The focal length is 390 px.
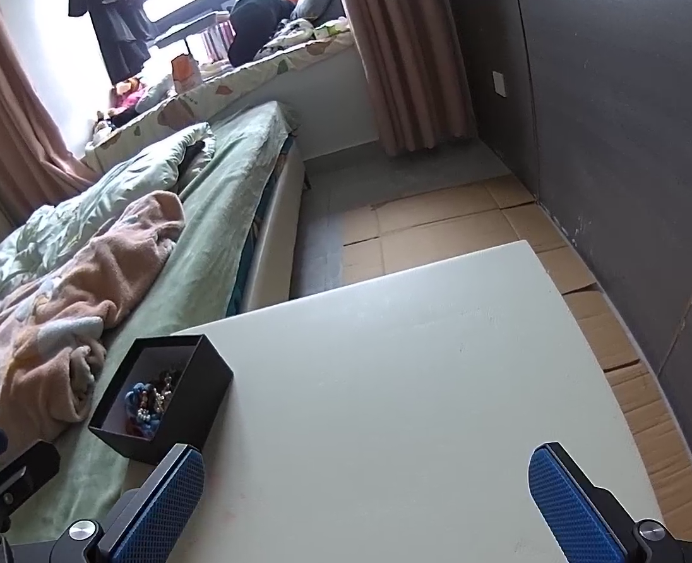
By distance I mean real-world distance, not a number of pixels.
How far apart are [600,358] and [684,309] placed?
9.62 inches

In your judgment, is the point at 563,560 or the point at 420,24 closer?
the point at 563,560

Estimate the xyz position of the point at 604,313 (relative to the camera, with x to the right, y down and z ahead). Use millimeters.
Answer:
(616, 56, 783)

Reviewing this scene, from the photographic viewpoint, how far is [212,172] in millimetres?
998

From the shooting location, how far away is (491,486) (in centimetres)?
21.5

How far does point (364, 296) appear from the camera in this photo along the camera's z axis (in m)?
0.401

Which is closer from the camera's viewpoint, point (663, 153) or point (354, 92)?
point (663, 153)

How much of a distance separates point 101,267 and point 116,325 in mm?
113

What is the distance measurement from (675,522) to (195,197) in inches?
47.42

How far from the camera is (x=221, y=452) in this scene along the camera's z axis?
0.304 meters

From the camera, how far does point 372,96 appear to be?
150.3 cm

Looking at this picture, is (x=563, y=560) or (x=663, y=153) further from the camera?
(x=663, y=153)

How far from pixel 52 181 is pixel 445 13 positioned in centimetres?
208.3

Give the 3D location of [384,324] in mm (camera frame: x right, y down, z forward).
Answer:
(36, 40, 362)

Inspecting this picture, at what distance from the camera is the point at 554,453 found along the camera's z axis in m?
0.085

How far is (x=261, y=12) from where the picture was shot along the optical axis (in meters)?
1.658

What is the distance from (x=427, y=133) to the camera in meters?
1.604
